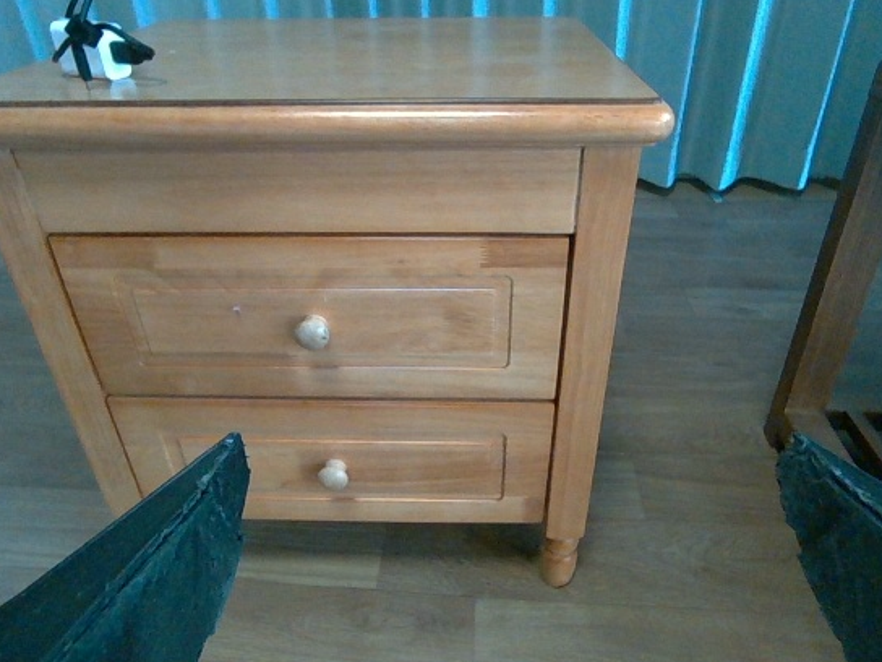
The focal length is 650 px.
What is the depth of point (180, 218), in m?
0.446
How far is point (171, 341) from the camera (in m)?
0.501
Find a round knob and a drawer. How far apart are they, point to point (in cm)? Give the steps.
Round knob: pixel (334, 476), depth ≈ 55.3 cm
Drawer: pixel (420, 459), depth ≈ 56.3 cm
Offset across the image ≈ 7.4 cm
Depth offset = 56.3 - 55.3 = 1.0 cm
Distance = √(offset across the image² + depth offset²) = √(7.4² + 1.0²) = 7.5 cm
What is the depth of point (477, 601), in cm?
65.2
